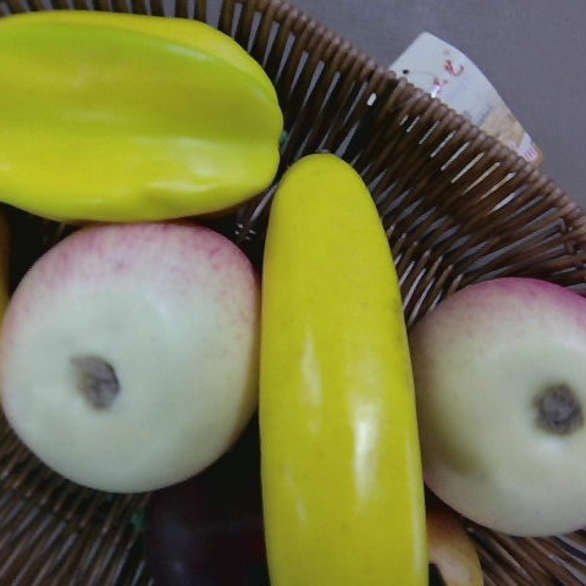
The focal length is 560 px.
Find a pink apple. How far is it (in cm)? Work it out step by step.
Position in the image: (127, 353)
Edge pixels: (127, 224), (127, 491)
Size in the image = 491 - 224 = 267 px
Real size ~ 7.1 cm
Distance = focal length * real size / size in the image = 560 * 7.1 / 267 = 14.9 cm
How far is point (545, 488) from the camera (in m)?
0.154
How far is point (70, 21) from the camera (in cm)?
15.0
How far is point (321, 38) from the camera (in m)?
0.177
